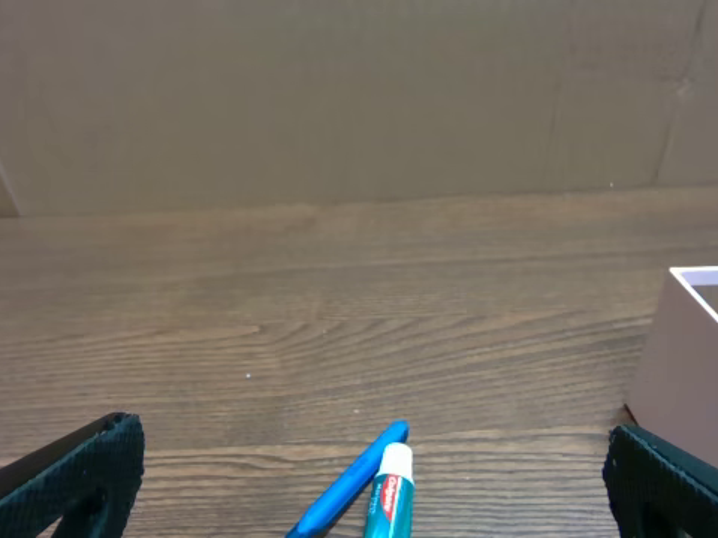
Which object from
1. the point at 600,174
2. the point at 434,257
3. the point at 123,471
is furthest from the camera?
the point at 600,174

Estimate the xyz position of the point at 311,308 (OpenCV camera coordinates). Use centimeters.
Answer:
(-4.0, 3.4, 41.6)

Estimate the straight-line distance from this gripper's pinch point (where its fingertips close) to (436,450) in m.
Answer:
0.208

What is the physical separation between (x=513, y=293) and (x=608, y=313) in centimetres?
7.6

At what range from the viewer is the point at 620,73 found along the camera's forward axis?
0.533 meters

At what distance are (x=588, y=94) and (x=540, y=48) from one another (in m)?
0.081

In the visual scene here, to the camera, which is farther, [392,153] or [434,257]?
[392,153]

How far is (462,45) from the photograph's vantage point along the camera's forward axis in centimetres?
51.6

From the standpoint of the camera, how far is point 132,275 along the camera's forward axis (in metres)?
0.476

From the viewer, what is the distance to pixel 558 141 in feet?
1.880

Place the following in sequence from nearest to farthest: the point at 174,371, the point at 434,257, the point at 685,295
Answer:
the point at 685,295 < the point at 174,371 < the point at 434,257

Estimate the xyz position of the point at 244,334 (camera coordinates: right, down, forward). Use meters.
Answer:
(-0.091, 0.052, 0.391)

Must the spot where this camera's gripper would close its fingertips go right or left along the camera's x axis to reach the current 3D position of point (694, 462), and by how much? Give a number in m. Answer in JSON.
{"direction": "right", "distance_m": 0.051}

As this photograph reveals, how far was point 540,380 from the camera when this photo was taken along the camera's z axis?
0.329m

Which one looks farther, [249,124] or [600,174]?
[600,174]

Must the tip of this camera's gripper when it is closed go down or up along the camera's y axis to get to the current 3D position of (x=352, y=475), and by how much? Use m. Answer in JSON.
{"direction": "down", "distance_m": 0.078}

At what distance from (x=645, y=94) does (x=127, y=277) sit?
59.6 cm

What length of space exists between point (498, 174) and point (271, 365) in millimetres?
383

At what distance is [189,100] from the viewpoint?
541 millimetres

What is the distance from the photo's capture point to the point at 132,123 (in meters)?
0.553

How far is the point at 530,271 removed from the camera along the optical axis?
44.8cm

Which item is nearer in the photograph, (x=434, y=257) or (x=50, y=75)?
(x=434, y=257)

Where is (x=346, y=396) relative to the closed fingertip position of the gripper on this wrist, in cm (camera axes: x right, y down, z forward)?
(-1.0, 5.2, 23.2)

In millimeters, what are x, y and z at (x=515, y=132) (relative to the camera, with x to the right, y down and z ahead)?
(184, -161, 567)

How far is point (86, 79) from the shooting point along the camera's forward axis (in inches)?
20.77

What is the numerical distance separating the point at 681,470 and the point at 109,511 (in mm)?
95

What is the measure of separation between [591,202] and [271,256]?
0.379 m
